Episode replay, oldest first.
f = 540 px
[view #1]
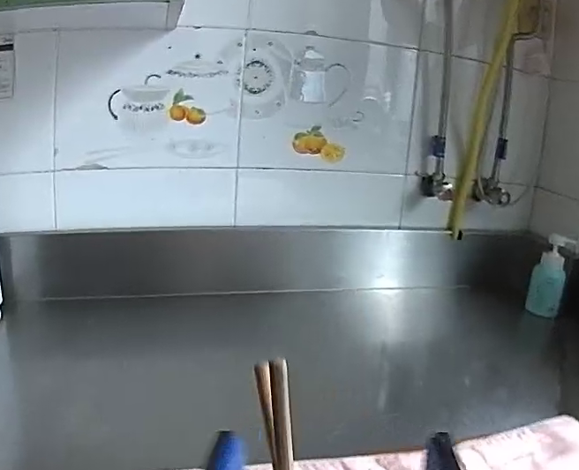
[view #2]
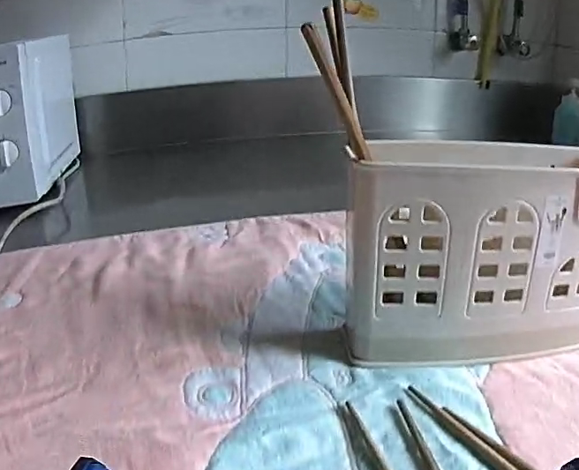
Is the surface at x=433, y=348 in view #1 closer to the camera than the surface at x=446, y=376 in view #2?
No.
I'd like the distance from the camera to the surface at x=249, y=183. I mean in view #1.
988 millimeters.
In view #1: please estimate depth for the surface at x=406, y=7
961 millimeters.
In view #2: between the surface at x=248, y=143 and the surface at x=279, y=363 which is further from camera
The surface at x=248, y=143.
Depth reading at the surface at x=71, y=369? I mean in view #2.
367 millimeters.
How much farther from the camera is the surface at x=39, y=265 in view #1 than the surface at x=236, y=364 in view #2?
538 millimeters.
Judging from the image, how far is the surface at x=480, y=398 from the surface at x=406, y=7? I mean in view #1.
717 millimeters.
